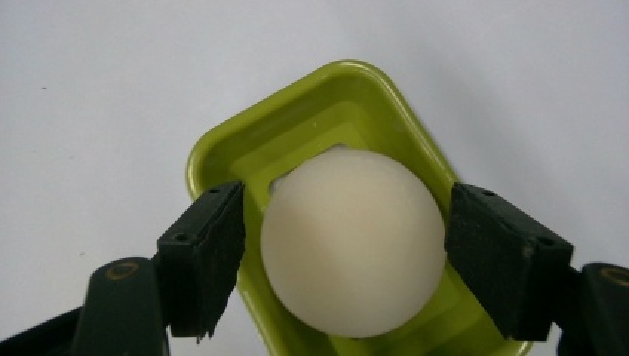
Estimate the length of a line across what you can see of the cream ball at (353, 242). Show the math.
Actual size ≈ 6.7 cm
Edges: (311, 159), (396, 328)
Size in the image = √((396 − 311)² + (328 − 159)²) = 189 px
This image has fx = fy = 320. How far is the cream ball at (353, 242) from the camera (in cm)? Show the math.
Distance = focal length × actual size ÷ size in the image = 320 × 6.7 ÷ 189 = 11.3 cm
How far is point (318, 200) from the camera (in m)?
0.115
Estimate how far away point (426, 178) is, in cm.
13.1
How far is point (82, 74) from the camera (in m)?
0.181
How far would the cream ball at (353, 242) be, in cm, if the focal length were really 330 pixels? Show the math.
Distance = focal length × actual size ÷ size in the image = 330 × 6.7 ÷ 189 = 11.7 cm
